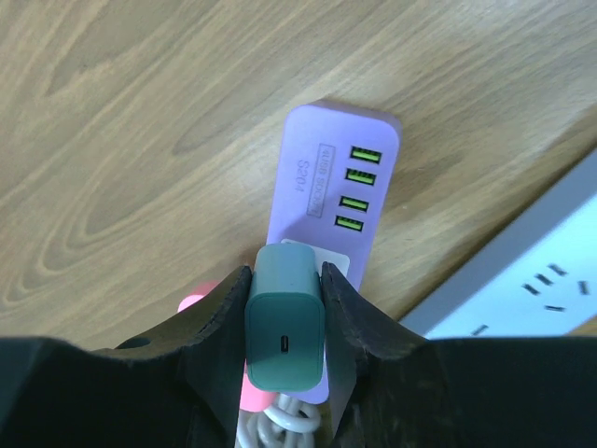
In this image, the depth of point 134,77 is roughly 19.8 cm.
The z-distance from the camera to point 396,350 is 6.8 cm.
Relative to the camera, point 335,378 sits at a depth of 10.0 cm.
